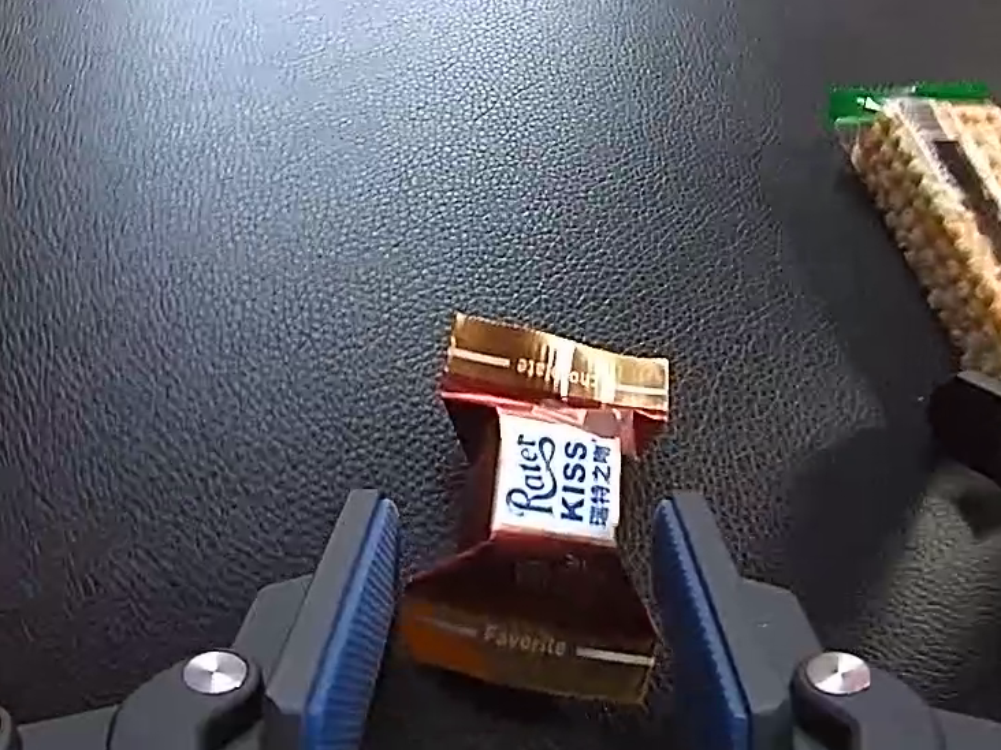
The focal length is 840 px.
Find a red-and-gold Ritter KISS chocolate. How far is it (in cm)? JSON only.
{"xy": [538, 603], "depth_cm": 11.9}
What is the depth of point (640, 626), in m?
0.118
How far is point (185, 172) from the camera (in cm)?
17.3
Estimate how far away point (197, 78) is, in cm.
18.9
